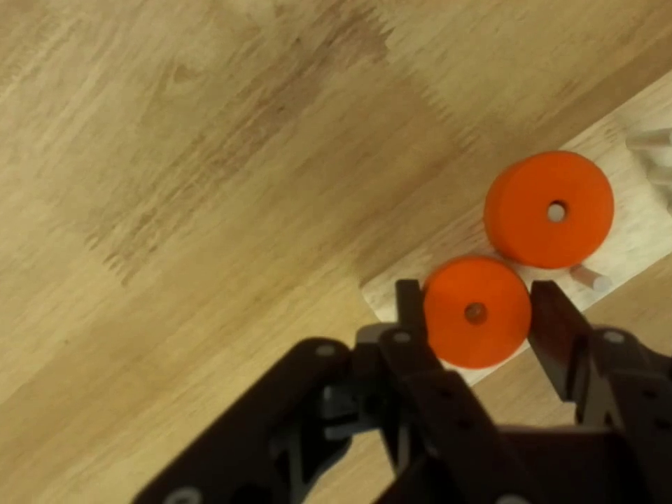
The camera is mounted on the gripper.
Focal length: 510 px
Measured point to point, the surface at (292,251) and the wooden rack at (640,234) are 13 cm apart.
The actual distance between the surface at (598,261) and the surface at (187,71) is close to 16 cm.
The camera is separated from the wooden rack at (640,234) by 18 cm.
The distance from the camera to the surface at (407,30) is 18 cm.
